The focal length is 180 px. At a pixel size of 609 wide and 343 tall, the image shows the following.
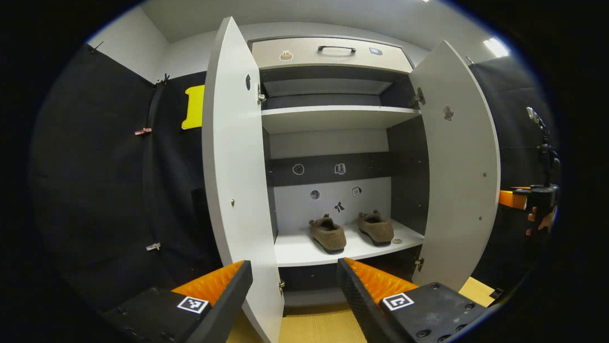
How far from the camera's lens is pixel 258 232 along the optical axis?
0.30 m

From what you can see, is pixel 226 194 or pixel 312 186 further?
pixel 312 186

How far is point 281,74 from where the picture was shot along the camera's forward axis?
0.47 meters

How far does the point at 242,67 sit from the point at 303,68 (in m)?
0.24

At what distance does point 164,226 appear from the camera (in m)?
0.73

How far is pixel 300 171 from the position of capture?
0.71 meters

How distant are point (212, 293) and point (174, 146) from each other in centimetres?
102.4

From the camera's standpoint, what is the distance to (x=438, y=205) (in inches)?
15.64

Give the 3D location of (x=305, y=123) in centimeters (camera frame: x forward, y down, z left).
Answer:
(59.0, -18.5, -0.5)

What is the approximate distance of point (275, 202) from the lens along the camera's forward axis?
0.70 m

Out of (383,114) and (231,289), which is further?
(383,114)

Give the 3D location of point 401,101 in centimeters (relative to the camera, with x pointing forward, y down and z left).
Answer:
(53.9, -29.1, -35.9)

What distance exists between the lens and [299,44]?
414 mm

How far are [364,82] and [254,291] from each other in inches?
30.13

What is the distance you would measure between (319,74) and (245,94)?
313 millimetres

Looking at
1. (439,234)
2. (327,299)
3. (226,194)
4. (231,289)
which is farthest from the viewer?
(327,299)

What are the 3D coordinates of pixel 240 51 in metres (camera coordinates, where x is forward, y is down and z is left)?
(0.247, -0.259, 0.113)

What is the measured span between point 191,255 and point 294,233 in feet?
2.25

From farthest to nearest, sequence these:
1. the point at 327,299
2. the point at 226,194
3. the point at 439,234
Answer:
the point at 327,299
the point at 439,234
the point at 226,194

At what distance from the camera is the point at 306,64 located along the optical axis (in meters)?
0.42

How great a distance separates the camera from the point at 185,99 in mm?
823

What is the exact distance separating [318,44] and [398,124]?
17.27 inches

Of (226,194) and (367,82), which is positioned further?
(367,82)
